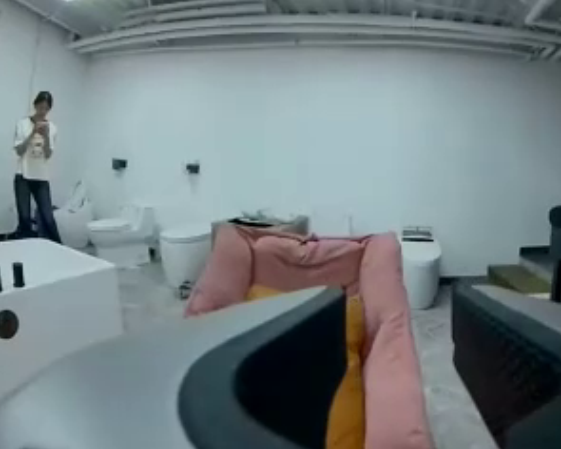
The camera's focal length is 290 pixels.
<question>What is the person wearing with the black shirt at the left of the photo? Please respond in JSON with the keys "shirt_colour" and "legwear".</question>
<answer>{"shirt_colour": "white, not black", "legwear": "dark trousers"}</answer>
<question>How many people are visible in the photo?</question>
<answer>One person.</answer>
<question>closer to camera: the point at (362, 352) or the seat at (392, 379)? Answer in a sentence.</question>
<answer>That's the seat at (392, 379).</answer>
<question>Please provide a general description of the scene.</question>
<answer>The photo shows a room with plain pale walls, exposed pipes along the ceiling and several white bathroom fixtures near the back wall. Soft pink and mustard-coloured furnishings occupy the middle, with dark-edged objects close to the camera. Someone stands at the far left, looking down at something held in both hands.</answer>
